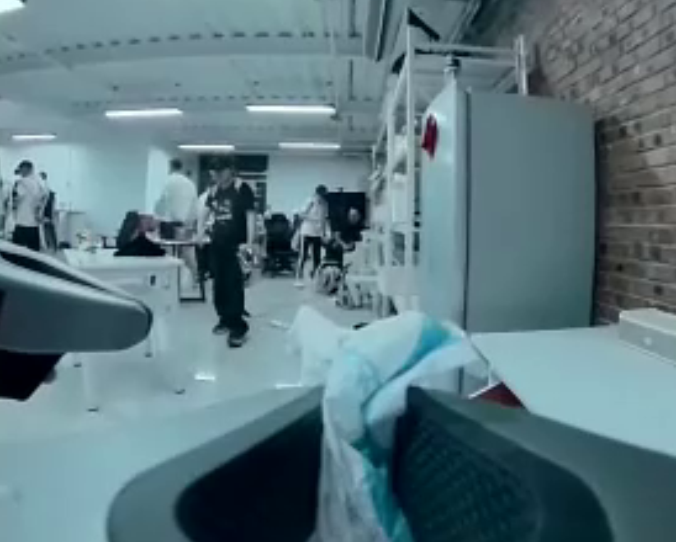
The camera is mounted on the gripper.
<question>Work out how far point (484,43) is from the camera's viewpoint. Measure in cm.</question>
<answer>around 212.6 centimeters</answer>
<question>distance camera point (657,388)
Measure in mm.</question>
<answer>around 570 millimeters</answer>
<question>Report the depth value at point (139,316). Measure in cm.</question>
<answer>around 17.4 centimeters</answer>
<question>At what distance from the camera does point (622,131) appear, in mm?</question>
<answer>around 988 millimeters</answer>
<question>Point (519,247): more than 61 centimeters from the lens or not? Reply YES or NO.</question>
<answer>YES</answer>
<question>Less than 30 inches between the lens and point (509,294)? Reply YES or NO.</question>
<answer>NO</answer>
